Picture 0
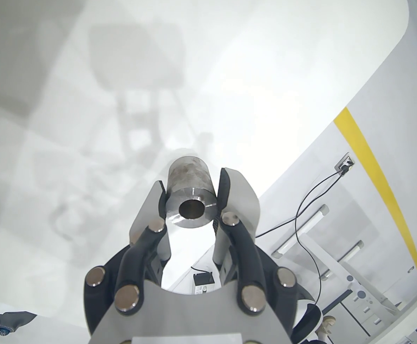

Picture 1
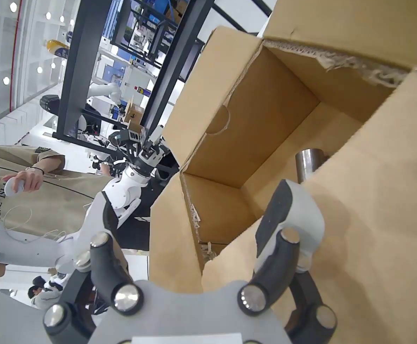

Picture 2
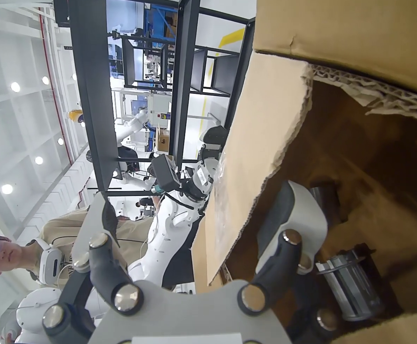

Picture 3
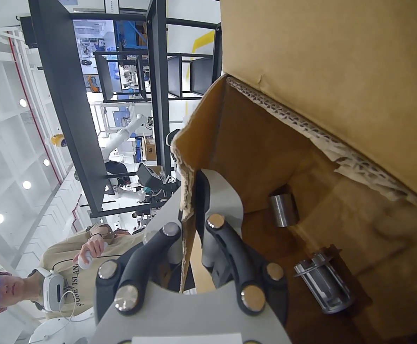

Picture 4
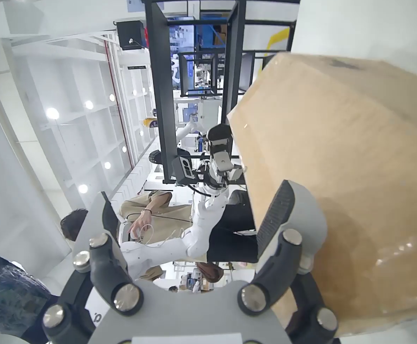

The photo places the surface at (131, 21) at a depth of 125.2 in.
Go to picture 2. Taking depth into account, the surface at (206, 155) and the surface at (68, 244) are 30.3 in apart.
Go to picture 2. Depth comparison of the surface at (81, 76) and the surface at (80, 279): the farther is the surface at (81, 76).
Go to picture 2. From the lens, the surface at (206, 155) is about 13.9 in away.
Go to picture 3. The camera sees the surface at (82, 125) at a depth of 25.6 in.
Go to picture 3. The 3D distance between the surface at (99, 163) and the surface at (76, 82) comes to 14.2 in.
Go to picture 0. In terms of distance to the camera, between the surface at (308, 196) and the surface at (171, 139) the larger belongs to the surface at (308, 196).
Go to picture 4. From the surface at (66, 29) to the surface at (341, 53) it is 199.1 in.
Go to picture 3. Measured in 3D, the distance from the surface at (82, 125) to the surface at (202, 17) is 74.6 in.
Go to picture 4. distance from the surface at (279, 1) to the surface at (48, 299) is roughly 46.1 in
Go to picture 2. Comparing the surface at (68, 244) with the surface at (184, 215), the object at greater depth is the surface at (68, 244).
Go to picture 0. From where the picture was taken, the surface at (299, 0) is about 5.6 in away.
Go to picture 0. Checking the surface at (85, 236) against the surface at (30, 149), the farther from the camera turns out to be the surface at (85, 236).
